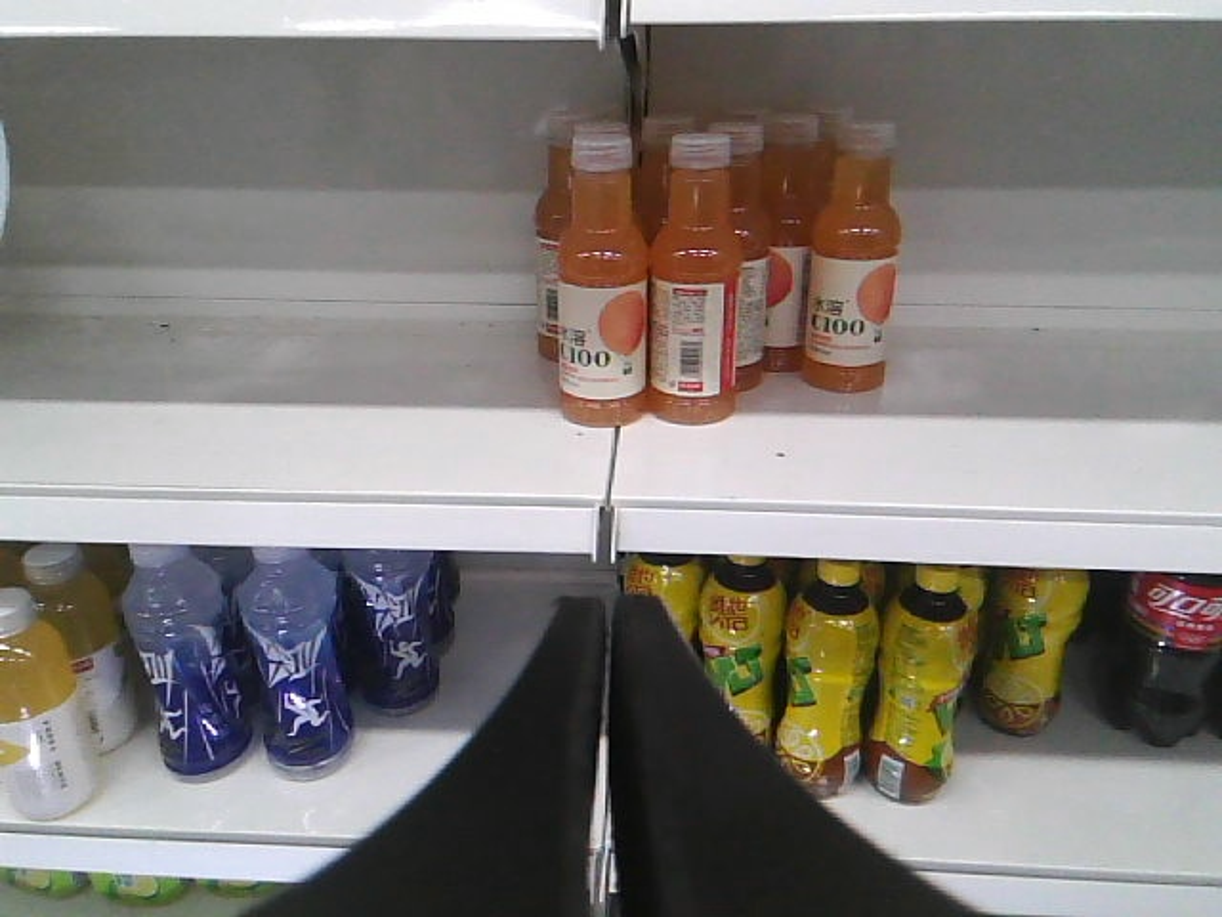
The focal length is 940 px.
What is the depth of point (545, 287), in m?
0.766
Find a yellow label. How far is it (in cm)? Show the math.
Position in the image: (829, 648)
Endpoints: (790, 679), (864, 687)
Span in the image = √((864 - 790)² + (687 - 679)²) = 74 px
True span ≈ 5.3 cm
Depth = focal length · true span / span in the image = 940 · 5.3 / 74 = 67.3 cm
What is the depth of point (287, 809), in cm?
74.3
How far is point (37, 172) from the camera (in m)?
0.869
